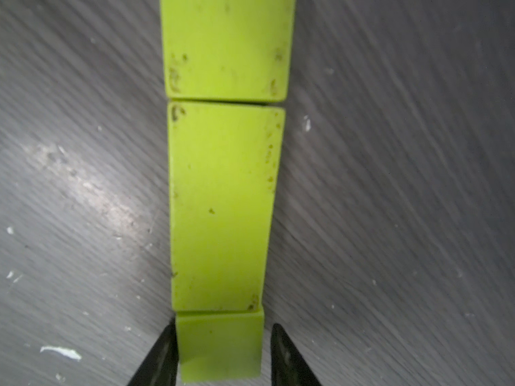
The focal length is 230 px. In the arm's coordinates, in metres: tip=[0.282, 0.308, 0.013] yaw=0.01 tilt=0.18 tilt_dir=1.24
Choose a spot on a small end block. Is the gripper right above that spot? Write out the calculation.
Small end block: pixel (219, 345)
Where the gripper would land: (230, 334)
Offset right in the picture ≈ -0.005 m
Offset up in the picture ≈ 0.011 m (as if seen from straight overhead; perspective puts the point's pixel below the landing spot)
Picture right, in the arm's axes = (cos(yaw), sin(yaw)) = (cos(0.01), sin(0.01)) = (1.000, 0.010)
Picture up, in the arm's axes = (-sin(yaw), cos(yaw)) = (-0.010, 1.000)
Move = offset right × picture right + offset up × picture up = -0.005 × (1.000, 0.010) + 0.011 × (-0.010, 1.000) = (-0.005, 0.011) m
Goal = tip + move = (0.282, 0.308) + (-0.005, 0.011) = (0.277, 0.319) m
Length of the move = √((-0.005)² + 0.011²) = 0.012 m
Lined up (within 0.02 m)? 0.012 < 0.02, so yes
